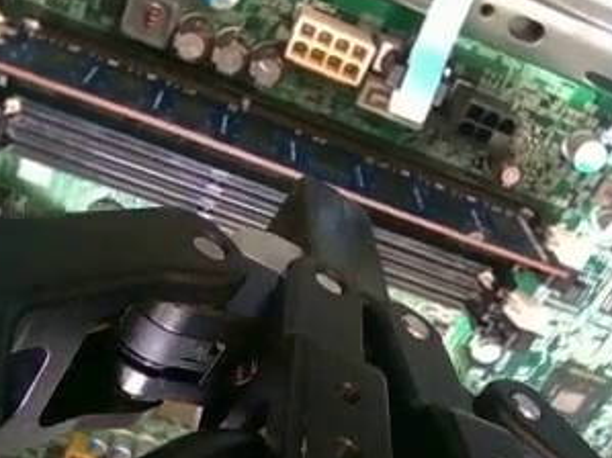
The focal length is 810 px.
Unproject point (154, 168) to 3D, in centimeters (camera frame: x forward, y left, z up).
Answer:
(20.2, 3.8, 1.5)

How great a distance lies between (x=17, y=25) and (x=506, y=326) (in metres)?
0.141

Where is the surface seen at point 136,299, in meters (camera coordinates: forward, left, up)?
(0.100, 0.021, -0.009)

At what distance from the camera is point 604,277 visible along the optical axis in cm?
22.6

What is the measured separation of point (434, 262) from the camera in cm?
21.5

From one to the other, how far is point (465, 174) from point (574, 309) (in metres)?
0.055

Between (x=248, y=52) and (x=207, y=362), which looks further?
(x=248, y=52)

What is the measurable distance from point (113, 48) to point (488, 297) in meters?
0.115

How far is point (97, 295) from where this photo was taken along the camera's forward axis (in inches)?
3.67

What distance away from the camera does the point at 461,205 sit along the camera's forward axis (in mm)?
193

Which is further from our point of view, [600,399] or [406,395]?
[600,399]

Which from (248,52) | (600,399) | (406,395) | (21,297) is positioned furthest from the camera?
(600,399)

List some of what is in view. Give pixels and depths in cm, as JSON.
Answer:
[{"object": "ram", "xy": [172, 113], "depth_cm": 17.3}]

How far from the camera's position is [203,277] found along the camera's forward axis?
0.107m

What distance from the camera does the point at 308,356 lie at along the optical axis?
0.095m

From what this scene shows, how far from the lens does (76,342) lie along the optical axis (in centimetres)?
9.7

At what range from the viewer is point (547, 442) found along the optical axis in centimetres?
10.9

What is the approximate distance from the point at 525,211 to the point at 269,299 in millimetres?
110
